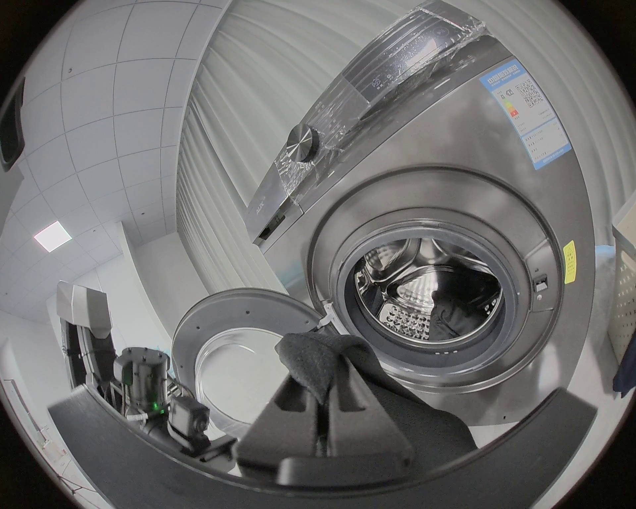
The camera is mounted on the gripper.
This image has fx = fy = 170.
[INFO] the pale pleated curtain @ (231,132) depth: 104.5 cm
[INFO] the surface at (279,329) depth: 34.7 cm
[INFO] the surface at (235,204) depth: 133.4 cm
[INFO] the surface at (208,145) depth: 130.7 cm
[INFO] the surface at (225,303) depth: 33.3 cm
